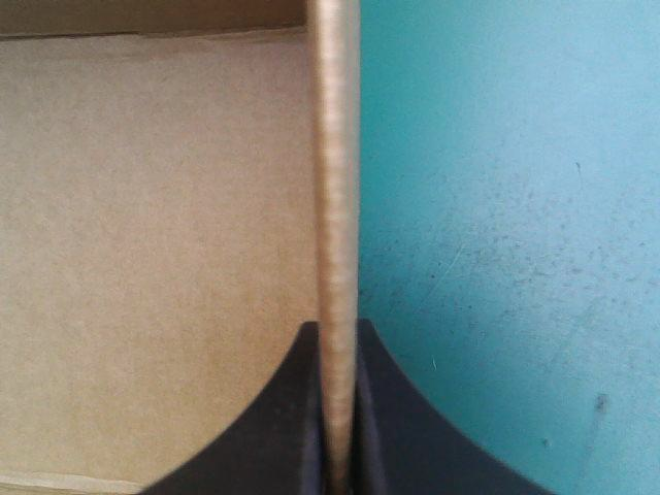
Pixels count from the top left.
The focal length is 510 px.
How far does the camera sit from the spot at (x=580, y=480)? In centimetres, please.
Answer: 28.5
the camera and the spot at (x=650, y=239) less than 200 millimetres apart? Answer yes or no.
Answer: no
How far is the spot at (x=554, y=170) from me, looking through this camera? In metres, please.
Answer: 0.341
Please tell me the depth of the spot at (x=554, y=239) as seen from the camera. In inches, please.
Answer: 12.9
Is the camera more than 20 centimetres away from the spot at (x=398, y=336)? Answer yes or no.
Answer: yes
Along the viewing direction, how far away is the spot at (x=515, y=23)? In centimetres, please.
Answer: 38.4
